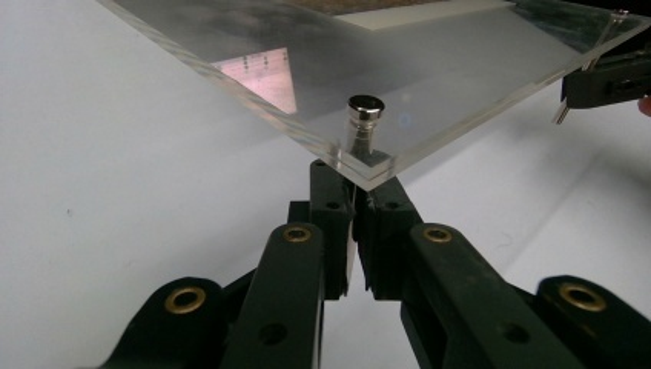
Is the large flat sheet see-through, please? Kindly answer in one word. Yes
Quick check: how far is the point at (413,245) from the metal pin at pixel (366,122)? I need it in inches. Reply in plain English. Estimated: 1.3 inches.
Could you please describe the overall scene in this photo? A black robotic gripper with brass-coloured rings at its joints reaches in from the bottom of the view, near the corner of a clear, flat sheet. A shiny metal pin stands at that corner, and another dark gripper-like part with a metal pin is at the right edge. The surface below is white.
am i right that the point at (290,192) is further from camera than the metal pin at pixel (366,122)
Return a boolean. true
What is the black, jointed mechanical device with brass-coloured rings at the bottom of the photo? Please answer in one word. Gripper
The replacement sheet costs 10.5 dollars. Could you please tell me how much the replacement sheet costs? The replacement sheet costs 10.5 dollars.
